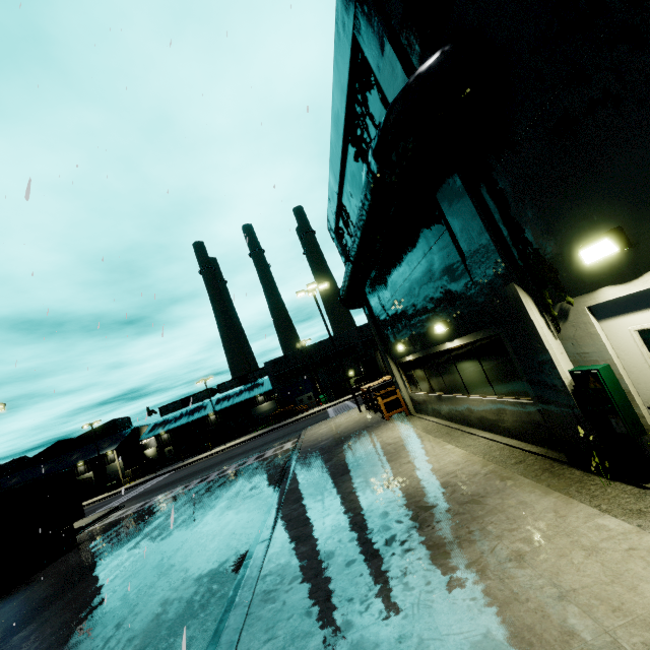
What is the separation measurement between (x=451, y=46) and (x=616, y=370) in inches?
204

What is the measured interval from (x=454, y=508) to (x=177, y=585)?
21.9 ft

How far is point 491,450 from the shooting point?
25.6ft

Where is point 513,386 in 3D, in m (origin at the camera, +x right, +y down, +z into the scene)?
(4.15, 1.35, 7.16)

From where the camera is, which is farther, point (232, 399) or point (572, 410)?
point (232, 399)

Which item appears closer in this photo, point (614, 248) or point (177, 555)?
point (614, 248)

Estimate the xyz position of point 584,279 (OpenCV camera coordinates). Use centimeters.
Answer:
(350, -61, 438)

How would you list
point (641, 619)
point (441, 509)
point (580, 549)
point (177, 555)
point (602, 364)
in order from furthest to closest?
point (177, 555) → point (441, 509) → point (602, 364) → point (580, 549) → point (641, 619)

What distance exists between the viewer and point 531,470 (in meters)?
6.11

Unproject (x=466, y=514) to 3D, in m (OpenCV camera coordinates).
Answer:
(2.29, 3.06, 5.25)

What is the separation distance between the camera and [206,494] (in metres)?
17.2

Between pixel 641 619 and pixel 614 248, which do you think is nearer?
pixel 641 619

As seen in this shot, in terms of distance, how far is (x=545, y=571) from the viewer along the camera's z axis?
11.7 ft

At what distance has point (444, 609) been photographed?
359 centimetres

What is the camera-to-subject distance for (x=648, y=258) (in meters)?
3.54

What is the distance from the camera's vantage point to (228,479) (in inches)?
746

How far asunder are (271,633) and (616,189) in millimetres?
6863

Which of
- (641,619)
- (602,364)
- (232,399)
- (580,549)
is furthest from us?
(232,399)

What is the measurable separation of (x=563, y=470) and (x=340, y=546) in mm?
4137

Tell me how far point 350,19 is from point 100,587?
1631 centimetres

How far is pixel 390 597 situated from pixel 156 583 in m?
7.13

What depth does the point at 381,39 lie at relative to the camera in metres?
6.51

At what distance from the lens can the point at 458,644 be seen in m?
3.12
